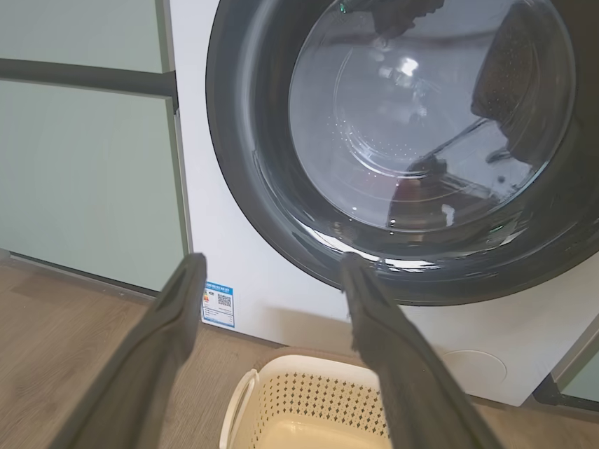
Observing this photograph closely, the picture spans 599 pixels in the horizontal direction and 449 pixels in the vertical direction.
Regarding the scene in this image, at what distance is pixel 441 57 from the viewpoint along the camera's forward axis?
366 millimetres

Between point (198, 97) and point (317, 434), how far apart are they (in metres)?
0.541

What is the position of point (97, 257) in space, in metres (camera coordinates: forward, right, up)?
(0.694, -0.419, -0.068)

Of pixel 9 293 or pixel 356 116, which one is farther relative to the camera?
pixel 9 293

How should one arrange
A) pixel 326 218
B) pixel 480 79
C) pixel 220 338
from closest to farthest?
pixel 480 79 < pixel 326 218 < pixel 220 338

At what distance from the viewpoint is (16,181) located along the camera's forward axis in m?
0.630

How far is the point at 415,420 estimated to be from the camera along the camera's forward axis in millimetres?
63

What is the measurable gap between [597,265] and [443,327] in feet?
0.696

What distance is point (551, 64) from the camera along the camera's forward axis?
1.108ft

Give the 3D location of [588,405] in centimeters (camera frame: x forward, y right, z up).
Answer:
(58.7, 49.1, -30.9)

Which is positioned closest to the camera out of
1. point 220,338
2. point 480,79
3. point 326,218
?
point 480,79

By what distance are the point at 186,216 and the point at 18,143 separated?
1.087 feet

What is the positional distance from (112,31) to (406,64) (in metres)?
0.359

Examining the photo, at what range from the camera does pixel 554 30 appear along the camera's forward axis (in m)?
0.320

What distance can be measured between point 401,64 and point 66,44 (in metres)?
0.435

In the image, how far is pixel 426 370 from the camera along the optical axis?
2.63 inches

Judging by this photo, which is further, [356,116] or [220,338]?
[220,338]

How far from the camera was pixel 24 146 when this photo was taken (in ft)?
1.869

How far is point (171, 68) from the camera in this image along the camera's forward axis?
42.6 centimetres

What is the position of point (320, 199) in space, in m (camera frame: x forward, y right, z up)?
(0.484, 0.028, 0.034)

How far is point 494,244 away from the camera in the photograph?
0.423 m

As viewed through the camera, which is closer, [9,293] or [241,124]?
[241,124]

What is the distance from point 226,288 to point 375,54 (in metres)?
0.448
